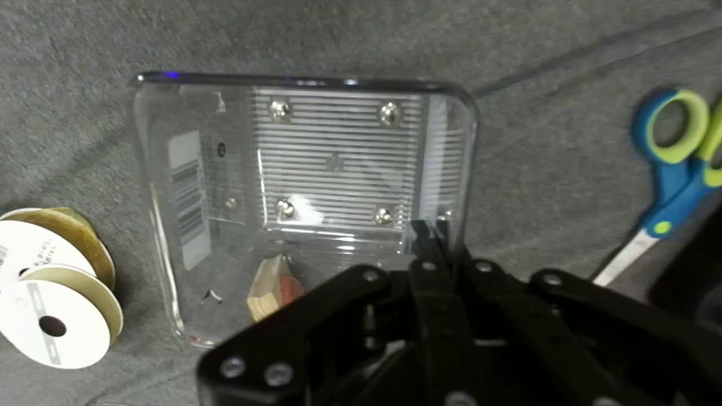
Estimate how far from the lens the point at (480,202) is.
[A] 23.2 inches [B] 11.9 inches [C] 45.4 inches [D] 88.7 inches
[B]
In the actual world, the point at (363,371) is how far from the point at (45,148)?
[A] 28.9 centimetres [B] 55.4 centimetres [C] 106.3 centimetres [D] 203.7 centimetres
[A]
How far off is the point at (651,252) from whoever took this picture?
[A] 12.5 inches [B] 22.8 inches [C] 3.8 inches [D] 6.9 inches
[A]
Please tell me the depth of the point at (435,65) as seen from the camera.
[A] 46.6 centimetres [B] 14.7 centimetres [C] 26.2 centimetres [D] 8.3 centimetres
[C]
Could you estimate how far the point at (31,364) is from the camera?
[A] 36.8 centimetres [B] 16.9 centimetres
[A]
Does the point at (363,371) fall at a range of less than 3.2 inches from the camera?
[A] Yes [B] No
[B]
